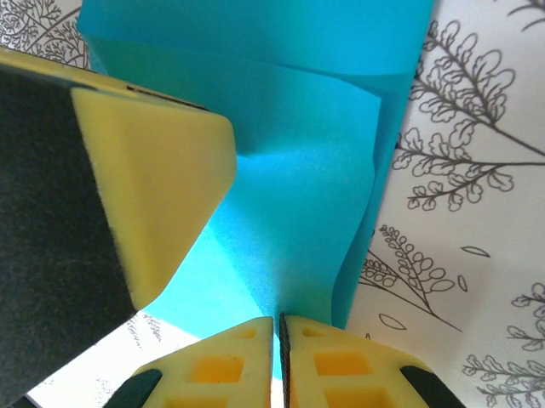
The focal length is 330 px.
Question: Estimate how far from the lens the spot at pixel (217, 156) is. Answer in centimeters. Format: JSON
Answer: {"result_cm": 7.0}

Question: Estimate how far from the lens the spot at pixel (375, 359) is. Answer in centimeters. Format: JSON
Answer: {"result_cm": 6.6}

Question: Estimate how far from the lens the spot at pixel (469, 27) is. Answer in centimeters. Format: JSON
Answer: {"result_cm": 5.4}

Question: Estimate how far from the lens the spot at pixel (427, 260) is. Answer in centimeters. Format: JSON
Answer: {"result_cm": 7.1}

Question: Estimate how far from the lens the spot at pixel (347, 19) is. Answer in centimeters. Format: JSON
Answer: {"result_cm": 6.2}

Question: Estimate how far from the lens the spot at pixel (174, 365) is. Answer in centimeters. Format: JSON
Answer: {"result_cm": 6.4}

